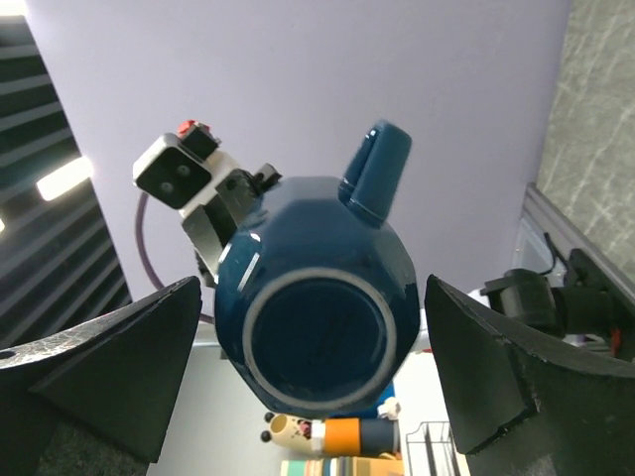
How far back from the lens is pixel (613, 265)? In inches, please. 19.4in
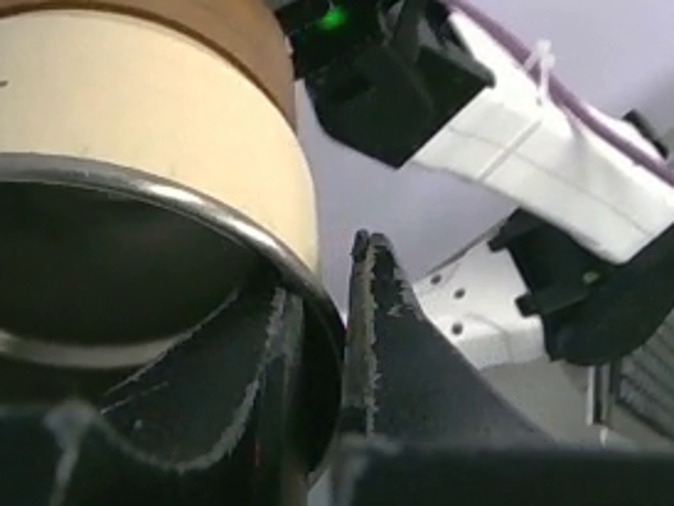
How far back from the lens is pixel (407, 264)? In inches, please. 36.4in
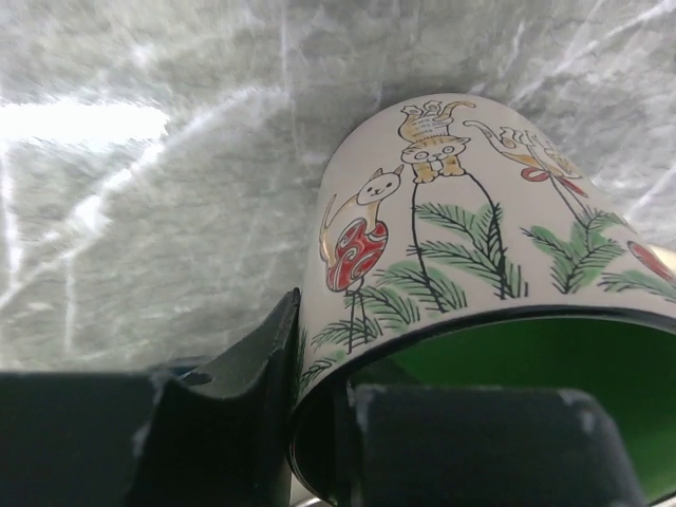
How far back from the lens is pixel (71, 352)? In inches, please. 8.0in
